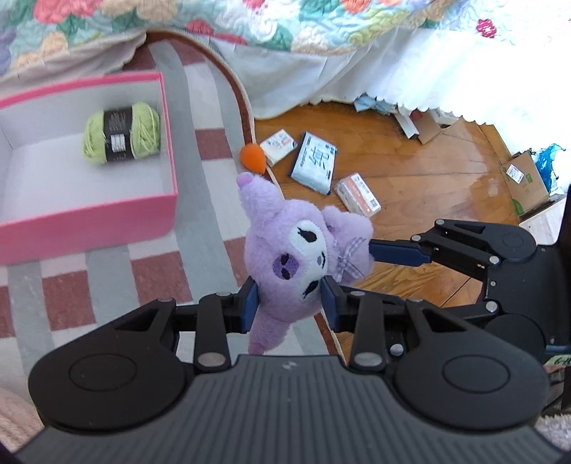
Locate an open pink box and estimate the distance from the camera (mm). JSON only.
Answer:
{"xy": [168, 143], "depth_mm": 265}

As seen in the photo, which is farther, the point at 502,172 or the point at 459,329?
the point at 502,172

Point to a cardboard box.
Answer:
[525,178]

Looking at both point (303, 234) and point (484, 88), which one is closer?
point (303, 234)

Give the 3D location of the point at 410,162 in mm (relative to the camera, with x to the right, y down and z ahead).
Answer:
(360, -169, 713)

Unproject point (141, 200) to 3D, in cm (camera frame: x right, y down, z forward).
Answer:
(-13.9, -1.9, 22.5)

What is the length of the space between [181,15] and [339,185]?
40.7 cm

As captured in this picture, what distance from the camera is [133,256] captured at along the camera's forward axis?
0.299m

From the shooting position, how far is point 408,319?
8.3cm

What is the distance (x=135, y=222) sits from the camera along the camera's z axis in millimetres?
258

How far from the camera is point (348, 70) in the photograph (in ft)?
1.678

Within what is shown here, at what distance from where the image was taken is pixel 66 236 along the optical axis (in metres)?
0.217

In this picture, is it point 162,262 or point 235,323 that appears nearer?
point 235,323

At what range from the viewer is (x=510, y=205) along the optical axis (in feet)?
3.999

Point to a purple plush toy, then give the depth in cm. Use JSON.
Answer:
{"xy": [286, 257], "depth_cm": 15.0}

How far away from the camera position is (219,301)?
9.8cm

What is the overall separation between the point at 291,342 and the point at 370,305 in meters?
0.292

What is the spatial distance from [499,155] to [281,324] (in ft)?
6.980

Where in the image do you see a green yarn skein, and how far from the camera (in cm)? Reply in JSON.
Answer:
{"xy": [121, 134], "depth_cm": 29.0}

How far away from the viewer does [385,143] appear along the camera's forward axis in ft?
2.268
